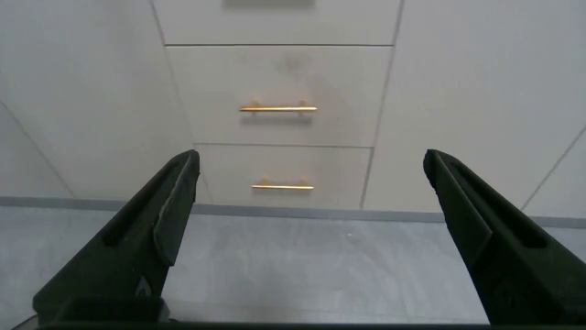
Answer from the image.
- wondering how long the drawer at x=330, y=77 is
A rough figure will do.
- 385 mm.
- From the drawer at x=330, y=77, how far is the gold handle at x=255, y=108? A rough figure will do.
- 154 mm.
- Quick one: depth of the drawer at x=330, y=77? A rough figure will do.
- 538 mm.
